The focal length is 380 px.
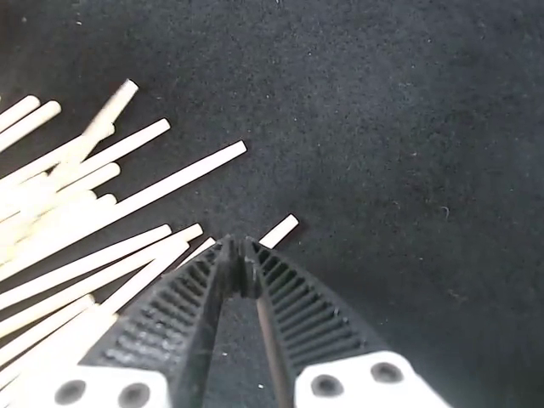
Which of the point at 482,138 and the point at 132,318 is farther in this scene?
the point at 482,138

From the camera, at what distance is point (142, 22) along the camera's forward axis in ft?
0.562

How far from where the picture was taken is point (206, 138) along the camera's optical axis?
161mm

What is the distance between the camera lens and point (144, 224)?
0.158m

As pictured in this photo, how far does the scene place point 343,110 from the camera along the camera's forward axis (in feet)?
0.512

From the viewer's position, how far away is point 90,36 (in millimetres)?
173

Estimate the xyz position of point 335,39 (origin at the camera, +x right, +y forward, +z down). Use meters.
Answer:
(0.028, 0.160, -0.066)

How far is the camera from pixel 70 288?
6.19 inches

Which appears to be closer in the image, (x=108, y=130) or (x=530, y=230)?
(x=530, y=230)

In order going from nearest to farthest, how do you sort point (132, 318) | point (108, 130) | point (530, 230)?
point (132, 318) → point (530, 230) → point (108, 130)

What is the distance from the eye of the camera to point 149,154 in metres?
0.162

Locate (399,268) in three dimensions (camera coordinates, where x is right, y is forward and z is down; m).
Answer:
(0.050, 0.146, 0.026)

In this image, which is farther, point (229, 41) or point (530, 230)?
point (229, 41)

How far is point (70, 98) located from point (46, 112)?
1.2cm

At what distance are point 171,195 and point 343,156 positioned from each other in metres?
0.072

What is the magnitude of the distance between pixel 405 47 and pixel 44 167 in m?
0.158

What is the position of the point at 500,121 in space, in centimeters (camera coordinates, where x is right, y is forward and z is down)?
(8.9, 14.9, -3.0)

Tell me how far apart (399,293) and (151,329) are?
9.4 cm

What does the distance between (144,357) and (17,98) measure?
147 mm

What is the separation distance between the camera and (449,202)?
14.7 centimetres

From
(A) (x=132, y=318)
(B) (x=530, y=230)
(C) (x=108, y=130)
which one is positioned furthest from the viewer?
(C) (x=108, y=130)

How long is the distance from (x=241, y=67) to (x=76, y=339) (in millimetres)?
129

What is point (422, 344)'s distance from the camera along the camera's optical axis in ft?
0.464
